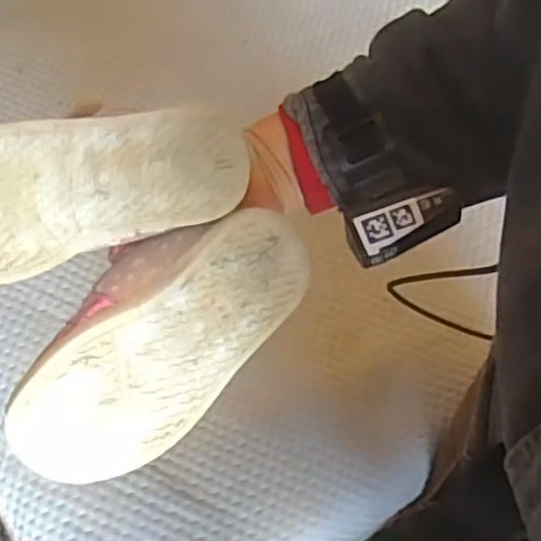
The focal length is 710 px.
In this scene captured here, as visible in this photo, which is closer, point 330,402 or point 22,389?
point 22,389

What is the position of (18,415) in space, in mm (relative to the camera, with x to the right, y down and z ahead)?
(-117, 67, 332)

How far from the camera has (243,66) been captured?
936mm

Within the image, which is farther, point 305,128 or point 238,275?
point 305,128

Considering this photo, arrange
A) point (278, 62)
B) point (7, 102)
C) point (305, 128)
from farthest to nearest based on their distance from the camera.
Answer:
point (278, 62)
point (7, 102)
point (305, 128)

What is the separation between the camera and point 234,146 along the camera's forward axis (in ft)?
1.13

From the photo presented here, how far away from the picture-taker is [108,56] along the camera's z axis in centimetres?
89.5

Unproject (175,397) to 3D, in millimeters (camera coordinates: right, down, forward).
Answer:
(-47, 61, 353)

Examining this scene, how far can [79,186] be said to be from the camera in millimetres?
335

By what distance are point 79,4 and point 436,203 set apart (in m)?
0.69

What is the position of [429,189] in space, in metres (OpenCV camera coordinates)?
(0.093, -0.048, 0.424)

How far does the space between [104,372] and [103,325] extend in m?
0.02

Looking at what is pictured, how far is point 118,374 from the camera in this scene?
0.34 m

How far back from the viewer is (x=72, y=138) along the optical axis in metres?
0.33

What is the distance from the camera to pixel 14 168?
0.33 meters

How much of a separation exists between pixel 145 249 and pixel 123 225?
31mm

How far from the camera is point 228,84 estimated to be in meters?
0.93

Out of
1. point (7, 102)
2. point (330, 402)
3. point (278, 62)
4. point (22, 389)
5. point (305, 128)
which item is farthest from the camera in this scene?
point (278, 62)

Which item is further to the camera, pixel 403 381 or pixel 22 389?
pixel 403 381

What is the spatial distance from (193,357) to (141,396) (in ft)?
0.10

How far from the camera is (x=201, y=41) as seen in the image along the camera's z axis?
92.8 cm

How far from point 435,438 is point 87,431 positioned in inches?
19.10

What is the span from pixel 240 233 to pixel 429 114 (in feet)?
0.43
